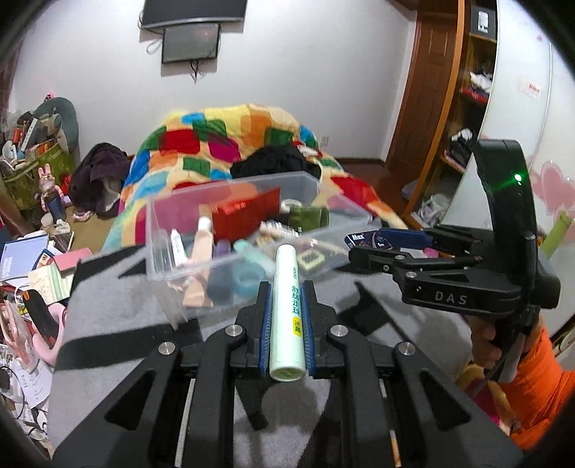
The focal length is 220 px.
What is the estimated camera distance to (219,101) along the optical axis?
1.42 m

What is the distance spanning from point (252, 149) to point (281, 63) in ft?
3.62

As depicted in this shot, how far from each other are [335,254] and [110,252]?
33.2cm

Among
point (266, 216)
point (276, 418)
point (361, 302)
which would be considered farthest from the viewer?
point (266, 216)

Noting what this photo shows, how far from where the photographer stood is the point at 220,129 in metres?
0.80

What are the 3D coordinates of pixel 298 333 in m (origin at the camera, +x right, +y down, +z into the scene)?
(0.005, 0.044, 0.089)

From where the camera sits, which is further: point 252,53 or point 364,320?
point 252,53

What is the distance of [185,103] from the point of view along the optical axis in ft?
4.30

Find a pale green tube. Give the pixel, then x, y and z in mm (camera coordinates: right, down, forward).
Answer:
(286, 310), at (-1, 37, 101)

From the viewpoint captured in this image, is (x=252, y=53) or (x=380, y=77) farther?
(x=380, y=77)

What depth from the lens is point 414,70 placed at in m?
1.54

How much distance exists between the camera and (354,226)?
25.0 centimetres

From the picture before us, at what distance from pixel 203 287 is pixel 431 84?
2415mm

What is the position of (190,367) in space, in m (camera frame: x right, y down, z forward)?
(-0.034, 0.047, 0.061)

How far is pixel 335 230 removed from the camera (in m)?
0.23

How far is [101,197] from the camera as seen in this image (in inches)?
25.97

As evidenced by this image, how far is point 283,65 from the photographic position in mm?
1383

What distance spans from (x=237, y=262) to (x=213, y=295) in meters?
0.04
